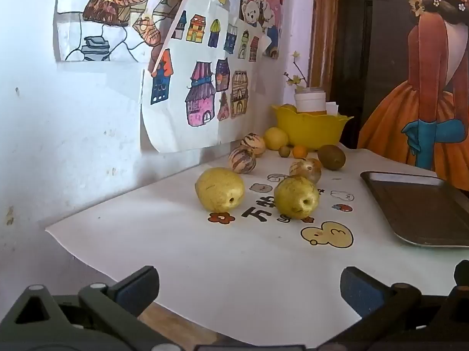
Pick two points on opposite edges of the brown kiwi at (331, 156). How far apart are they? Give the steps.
Real size ≈ 5.8 cm
Endpoints: (324, 145), (339, 169)
Size in pixels = sqrt((339 - 324)^2 + (169 - 145)^2) = 28 px
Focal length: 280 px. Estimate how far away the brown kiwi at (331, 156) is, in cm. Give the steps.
Distance from the camera = focal length * real size / size in pixels = 280 * 5.8 / 28 = 58.0 cm
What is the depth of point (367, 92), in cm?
91.5
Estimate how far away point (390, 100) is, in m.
0.888
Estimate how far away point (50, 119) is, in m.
0.228
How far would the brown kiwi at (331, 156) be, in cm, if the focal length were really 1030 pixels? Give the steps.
Distance from the camera = focal length * real size / size in pixels = 1030 * 5.8 / 28 = 213.4 cm
